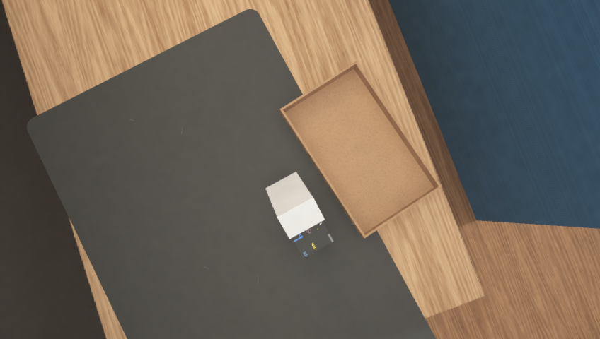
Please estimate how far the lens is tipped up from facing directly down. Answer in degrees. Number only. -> 5
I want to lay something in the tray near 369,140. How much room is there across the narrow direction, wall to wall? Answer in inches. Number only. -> 5.0
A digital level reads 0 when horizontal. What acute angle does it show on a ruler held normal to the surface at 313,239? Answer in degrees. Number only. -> 90
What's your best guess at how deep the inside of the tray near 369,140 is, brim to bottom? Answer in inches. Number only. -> 0.9
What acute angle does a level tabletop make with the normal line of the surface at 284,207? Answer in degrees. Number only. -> 28
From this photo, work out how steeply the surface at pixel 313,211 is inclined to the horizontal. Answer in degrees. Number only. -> 28
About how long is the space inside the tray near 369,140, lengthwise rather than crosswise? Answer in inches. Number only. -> 8.5
